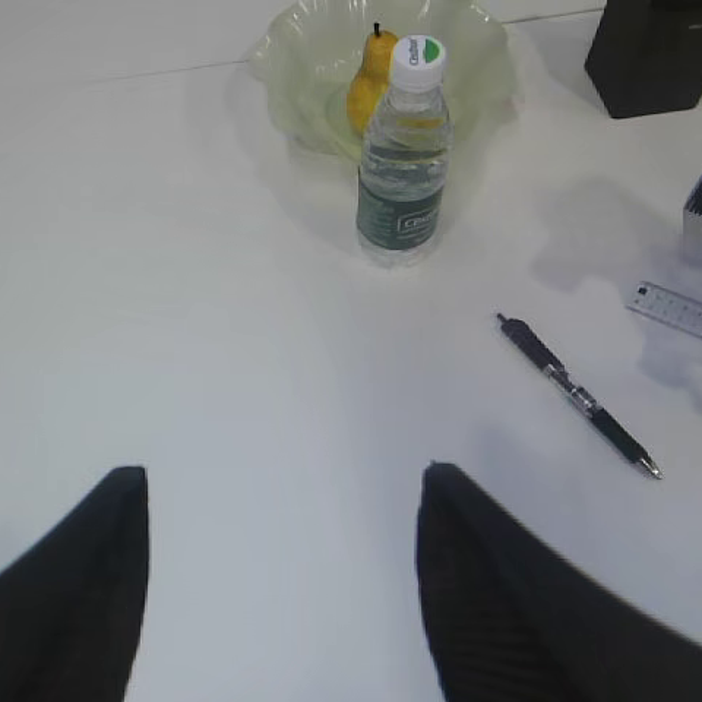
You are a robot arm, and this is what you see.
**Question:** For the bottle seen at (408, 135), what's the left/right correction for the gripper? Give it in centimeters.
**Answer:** right by 8.3 cm

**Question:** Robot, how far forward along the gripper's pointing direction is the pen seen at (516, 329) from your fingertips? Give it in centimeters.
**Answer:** 37.6 cm

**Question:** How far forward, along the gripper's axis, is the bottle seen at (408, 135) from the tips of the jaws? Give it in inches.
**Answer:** 14.2 in

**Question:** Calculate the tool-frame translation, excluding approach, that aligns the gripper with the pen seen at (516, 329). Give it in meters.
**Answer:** right by 0.171 m and down by 0.112 m

